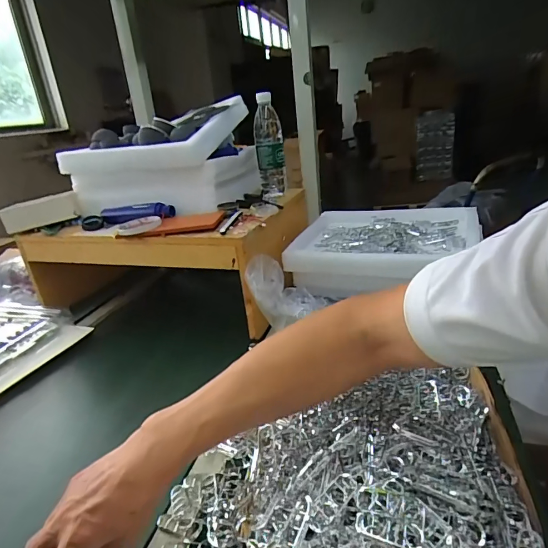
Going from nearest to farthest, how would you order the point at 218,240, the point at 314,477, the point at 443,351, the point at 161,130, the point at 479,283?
the point at 479,283 < the point at 443,351 < the point at 314,477 < the point at 218,240 < the point at 161,130

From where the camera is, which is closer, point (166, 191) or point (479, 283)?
point (479, 283)

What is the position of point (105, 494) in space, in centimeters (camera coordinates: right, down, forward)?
(-15.3, 20.0, 36.5)

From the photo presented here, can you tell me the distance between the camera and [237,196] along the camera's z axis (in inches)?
36.39

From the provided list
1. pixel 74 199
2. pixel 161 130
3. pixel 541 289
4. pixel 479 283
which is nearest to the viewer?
pixel 541 289

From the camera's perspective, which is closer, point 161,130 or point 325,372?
point 325,372

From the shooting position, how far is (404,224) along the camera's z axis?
0.906 meters

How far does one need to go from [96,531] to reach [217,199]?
2.133 feet

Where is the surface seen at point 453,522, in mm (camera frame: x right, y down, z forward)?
(148, 205, 333)

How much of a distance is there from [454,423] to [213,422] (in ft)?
0.852

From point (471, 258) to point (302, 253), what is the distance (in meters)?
0.508

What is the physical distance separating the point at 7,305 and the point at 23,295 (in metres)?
0.122

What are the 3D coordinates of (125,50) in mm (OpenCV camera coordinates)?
(-403, -608, 1095)

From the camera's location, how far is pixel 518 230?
289 mm

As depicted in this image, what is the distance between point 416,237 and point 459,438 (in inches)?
18.82

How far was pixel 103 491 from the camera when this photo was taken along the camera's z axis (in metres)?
0.368

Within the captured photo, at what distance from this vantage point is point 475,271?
12.02 inches

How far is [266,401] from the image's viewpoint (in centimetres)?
40.2

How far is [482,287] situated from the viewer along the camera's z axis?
298 mm

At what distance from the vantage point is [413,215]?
0.929 metres

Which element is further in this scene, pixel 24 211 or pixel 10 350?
pixel 24 211

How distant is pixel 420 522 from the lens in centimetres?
33.3

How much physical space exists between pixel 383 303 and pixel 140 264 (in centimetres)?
55.0
